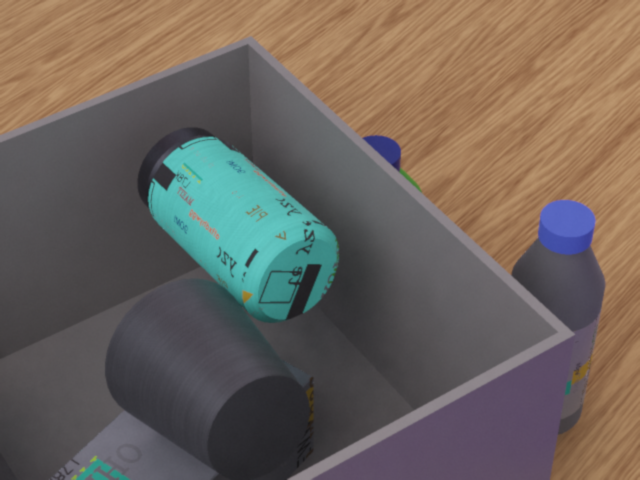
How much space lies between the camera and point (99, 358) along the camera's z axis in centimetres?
95.2

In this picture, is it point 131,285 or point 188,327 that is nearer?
point 188,327

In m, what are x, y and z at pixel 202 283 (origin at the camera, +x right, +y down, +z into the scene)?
(-0.062, 0.023, 0.795)

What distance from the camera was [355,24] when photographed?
1217mm

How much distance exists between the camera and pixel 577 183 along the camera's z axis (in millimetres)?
1077

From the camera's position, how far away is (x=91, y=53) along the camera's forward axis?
118.8cm

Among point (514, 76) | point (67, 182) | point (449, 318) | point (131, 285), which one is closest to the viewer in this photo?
point (449, 318)

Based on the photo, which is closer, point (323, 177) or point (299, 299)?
point (299, 299)

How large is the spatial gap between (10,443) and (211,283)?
0.630 ft

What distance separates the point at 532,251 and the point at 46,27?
53.7 cm

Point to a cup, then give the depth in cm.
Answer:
[207, 379], 73.7 cm

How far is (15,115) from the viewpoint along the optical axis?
1.133 metres

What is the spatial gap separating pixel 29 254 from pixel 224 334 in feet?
0.673

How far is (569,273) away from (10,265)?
33.6cm

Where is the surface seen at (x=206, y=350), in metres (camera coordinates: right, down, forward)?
(-0.057, 0.055, 0.748)

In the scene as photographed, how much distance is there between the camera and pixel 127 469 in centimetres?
80.3

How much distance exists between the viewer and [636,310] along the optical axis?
98.6cm

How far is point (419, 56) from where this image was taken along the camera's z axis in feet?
3.890
